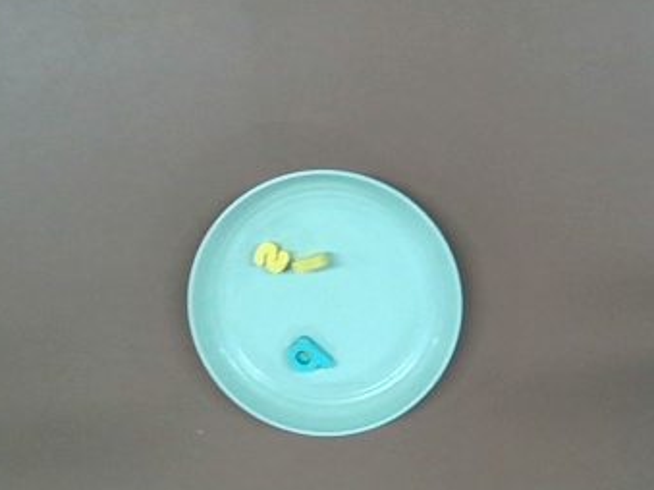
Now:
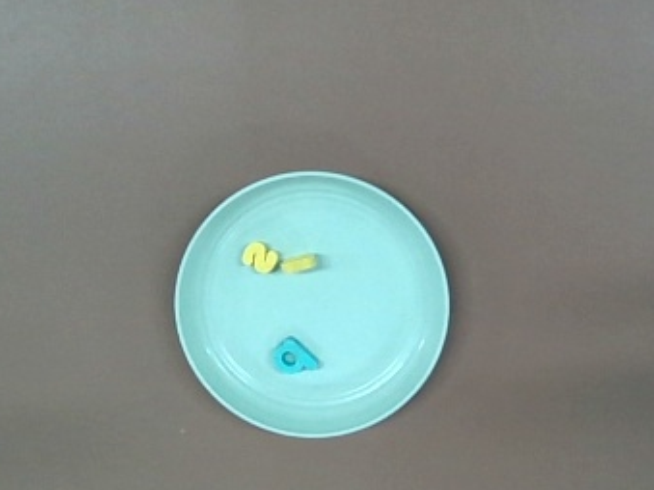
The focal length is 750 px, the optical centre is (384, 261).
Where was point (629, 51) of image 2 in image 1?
[639, 38]
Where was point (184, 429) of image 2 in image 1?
[201, 429]
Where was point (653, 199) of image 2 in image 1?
out of view
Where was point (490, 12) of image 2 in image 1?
[496, 4]
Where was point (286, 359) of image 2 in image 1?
[300, 358]
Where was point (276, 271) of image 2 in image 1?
[288, 270]
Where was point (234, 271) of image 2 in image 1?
[246, 271]
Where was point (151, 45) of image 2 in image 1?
[158, 49]
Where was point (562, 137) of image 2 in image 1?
[572, 129]
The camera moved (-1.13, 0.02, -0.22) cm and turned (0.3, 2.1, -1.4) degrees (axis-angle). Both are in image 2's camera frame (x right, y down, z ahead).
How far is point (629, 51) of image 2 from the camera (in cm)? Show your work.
In image 1: (639, 38)
Lens distortion: small
Corrected for the turn = (639, 38) rotated by (-0.3, -2.1, 1.4) degrees = (614, 51)
Shift in x = 614 - 629 = -15 px
Pixels from centre = 614 - 384 = 230 px
Depth = (focal length * move right - pixels from centre * move ahead) / shift = (750 * (-1.13) - 230 * (-0.22)) / (-15) = (-847.5 - (-50.6)) / (-15) = -796.9 / (-15) = 53.1 cm
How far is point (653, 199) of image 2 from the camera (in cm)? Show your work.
In image 1: out of view, so can't triangulate
Depth: about 55.6 cm
